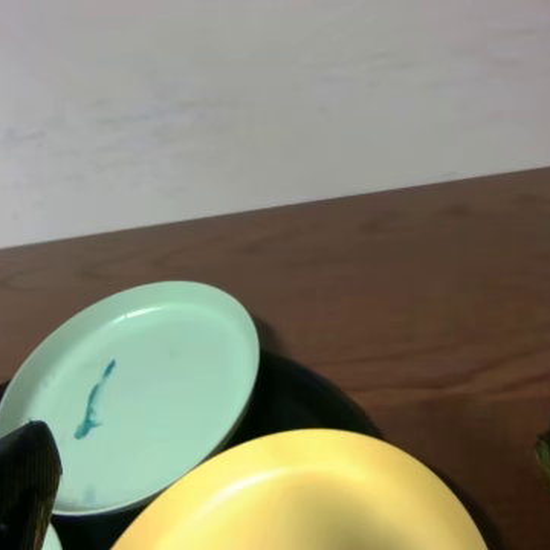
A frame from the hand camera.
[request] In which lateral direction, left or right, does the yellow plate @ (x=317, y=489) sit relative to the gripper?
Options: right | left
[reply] right
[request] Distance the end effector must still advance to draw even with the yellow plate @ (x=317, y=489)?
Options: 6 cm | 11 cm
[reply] 11 cm
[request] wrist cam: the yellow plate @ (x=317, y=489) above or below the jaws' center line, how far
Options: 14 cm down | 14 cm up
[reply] 14 cm down
